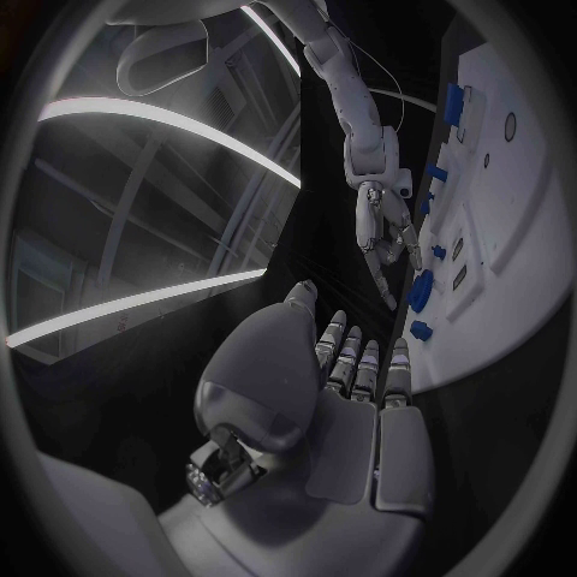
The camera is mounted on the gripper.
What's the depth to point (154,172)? 1.33 meters
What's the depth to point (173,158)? 1.46 meters
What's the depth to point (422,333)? 0.13 meters
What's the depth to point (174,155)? 1.47 meters
